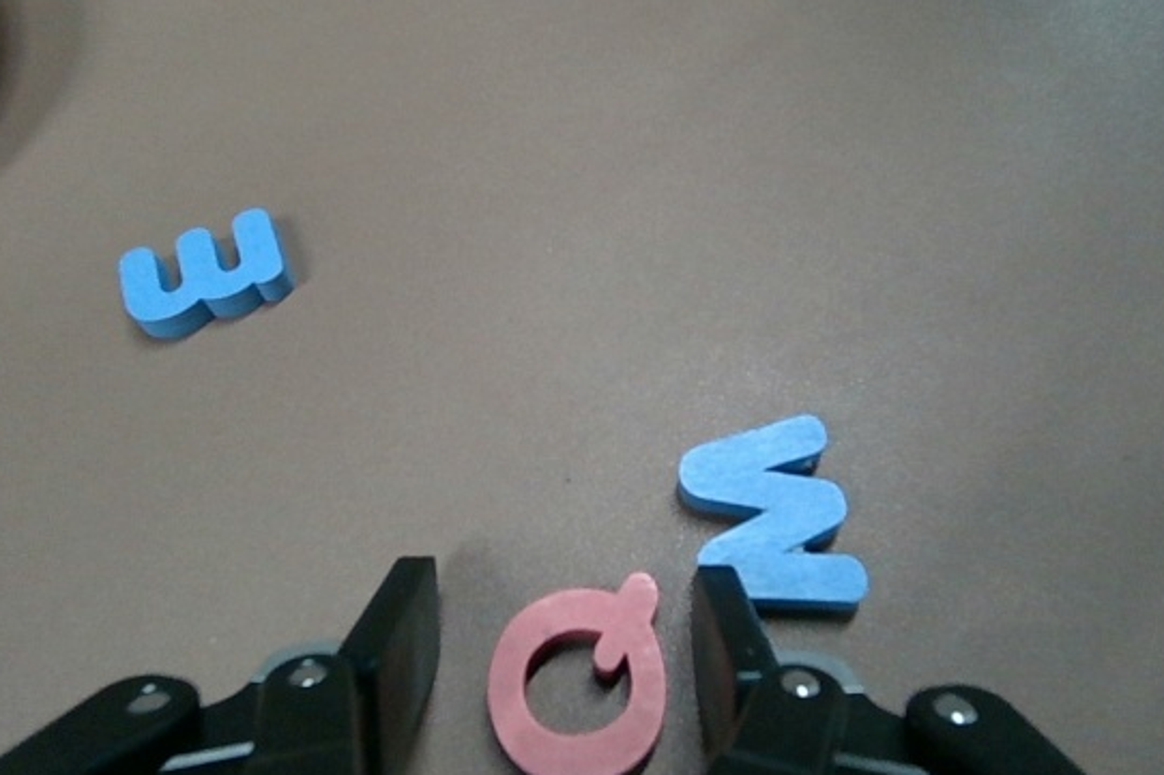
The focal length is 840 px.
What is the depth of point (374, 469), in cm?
17.5
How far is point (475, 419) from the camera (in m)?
0.18
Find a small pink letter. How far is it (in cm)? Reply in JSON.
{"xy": [561, 758], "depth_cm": 13.8}
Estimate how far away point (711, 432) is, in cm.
17.8
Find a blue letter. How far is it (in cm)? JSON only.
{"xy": [752, 473], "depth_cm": 16.6}
